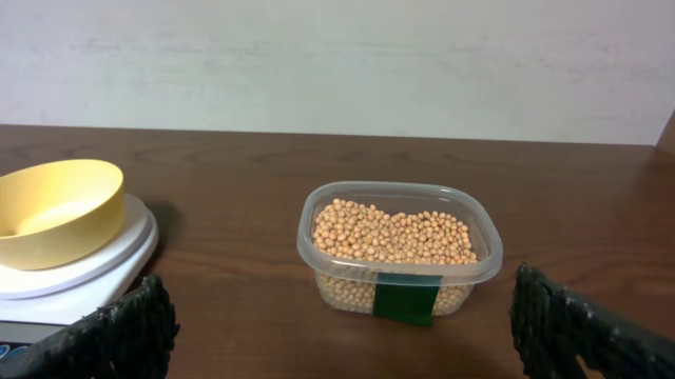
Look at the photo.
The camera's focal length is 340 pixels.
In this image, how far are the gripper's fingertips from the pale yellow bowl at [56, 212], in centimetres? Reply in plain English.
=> The distance separating the pale yellow bowl at [56, 212] from the fingertips is 35.7 centimetres.
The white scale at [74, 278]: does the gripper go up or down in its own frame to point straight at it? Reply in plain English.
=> To aim directly at the white scale at [74, 278], the end effector must shift, in its own frame, down.
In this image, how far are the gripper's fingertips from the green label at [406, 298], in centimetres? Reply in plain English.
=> The distance separating the green label at [406, 298] from the fingertips is 19.0 centimetres.
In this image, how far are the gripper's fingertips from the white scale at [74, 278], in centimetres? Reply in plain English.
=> The distance separating the white scale at [74, 278] from the fingertips is 28.4 centimetres.
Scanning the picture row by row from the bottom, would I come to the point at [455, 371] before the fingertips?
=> Yes.
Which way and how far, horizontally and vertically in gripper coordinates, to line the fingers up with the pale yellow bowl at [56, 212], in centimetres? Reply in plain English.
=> In the gripper frame, pointing the fingers straight at the pale yellow bowl at [56, 212] calls for a shift of 27.1 centimetres left and 8.7 centimetres down.
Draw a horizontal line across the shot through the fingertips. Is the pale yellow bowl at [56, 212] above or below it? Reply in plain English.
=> The pale yellow bowl at [56, 212] appears above the fingertips in the shot.
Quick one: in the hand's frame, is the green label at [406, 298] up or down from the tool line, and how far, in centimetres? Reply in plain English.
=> The up/down offset of the green label at [406, 298] from the tool axis, in the gripper's own frame, is 12.0 centimetres down.
